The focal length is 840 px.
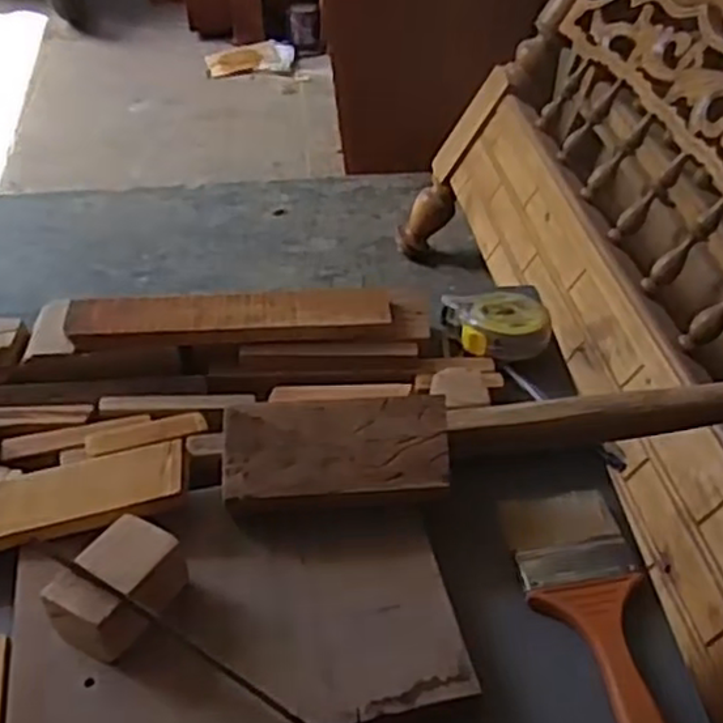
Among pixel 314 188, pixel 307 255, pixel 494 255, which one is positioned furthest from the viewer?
pixel 314 188

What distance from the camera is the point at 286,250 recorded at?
161.0 centimetres

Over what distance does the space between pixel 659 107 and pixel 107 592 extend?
3.051 feet

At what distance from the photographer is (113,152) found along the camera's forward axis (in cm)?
234.2

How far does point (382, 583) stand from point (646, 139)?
921 mm

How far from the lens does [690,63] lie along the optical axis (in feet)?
3.366

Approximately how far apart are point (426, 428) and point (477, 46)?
1325 mm

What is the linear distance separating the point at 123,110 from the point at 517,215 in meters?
1.604

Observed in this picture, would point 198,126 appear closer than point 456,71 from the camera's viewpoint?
No

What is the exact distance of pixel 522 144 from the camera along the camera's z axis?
4.211ft

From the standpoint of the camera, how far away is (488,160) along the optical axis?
4.485 feet

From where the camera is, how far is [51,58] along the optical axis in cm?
253.5

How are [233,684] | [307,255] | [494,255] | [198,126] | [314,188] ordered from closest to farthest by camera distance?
[233,684]
[494,255]
[307,255]
[314,188]
[198,126]

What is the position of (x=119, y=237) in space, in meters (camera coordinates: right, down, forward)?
(-0.454, -0.235, 1.632)

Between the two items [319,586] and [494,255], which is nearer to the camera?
[319,586]

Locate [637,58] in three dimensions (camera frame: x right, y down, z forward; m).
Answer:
(0.376, -0.412, 1.117)

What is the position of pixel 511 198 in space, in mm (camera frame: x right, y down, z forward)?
(232, -250, 1270)

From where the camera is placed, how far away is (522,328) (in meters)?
0.597

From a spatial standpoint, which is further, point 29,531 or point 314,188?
point 314,188

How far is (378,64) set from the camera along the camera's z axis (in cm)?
168.3

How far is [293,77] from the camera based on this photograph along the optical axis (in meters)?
2.659

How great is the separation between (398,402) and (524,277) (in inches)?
29.19

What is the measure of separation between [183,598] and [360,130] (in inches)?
58.78
